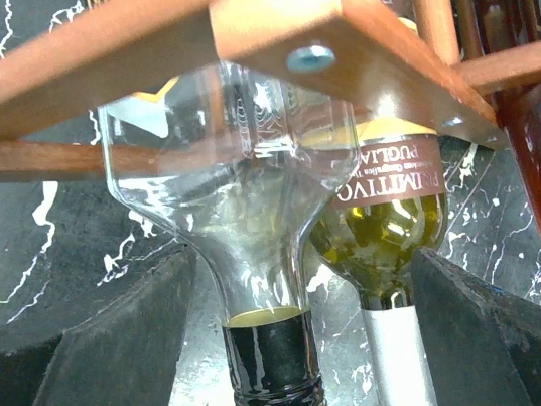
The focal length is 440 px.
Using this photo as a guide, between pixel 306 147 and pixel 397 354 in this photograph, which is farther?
pixel 397 354

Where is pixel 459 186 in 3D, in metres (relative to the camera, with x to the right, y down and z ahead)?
(0.147, -0.013, 0.326)

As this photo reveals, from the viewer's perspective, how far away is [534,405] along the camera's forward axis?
6.7cm

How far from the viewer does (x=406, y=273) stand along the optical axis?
0.675 feet

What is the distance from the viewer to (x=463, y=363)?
0.10 meters

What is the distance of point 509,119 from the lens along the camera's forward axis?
185mm

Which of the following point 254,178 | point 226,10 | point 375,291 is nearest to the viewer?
point 226,10

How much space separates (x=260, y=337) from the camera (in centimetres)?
12.8

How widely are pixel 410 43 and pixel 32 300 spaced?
0.26 m

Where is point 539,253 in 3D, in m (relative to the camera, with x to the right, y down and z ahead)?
(0.221, 0.041, 0.338)

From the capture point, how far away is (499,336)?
7.9 cm

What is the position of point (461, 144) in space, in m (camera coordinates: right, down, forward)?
(0.150, -0.046, 0.328)

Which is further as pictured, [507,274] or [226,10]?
[507,274]

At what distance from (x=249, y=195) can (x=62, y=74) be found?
0.05m

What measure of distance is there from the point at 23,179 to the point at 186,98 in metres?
0.06

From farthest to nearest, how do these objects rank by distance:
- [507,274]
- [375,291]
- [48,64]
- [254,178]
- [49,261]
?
[507,274] → [49,261] → [375,291] → [254,178] → [48,64]

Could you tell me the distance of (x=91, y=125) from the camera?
27.5 centimetres

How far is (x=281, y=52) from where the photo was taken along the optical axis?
0.06 metres

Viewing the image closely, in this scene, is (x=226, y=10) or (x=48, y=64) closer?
(x=226, y=10)

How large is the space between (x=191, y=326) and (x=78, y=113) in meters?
0.20

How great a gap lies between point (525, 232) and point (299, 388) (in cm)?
28.9

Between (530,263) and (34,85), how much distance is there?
365 mm

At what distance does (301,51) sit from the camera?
63mm
